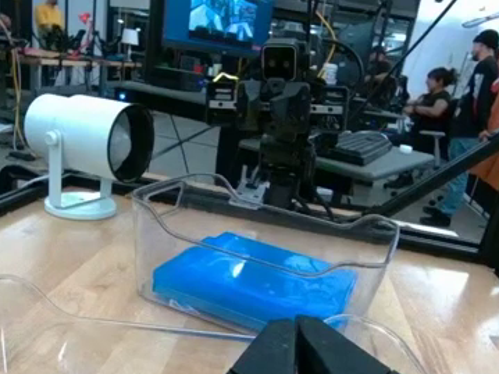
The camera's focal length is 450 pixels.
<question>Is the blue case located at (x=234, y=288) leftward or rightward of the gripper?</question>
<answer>Left</answer>
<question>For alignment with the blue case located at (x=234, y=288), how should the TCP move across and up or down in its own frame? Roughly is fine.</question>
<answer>Left 0.03 meters / down 0.13 meters</answer>
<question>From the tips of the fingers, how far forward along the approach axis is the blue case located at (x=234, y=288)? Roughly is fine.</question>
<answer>Around 0.31 meters</answer>
